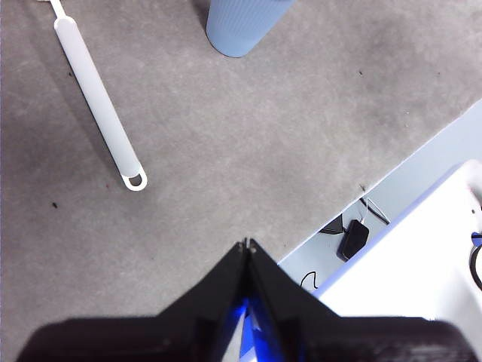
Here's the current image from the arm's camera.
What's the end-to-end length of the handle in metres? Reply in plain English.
close to 0.164 m

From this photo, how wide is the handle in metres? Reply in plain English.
Just about 0.018 m.

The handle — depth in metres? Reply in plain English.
About 0.298 m from the camera.

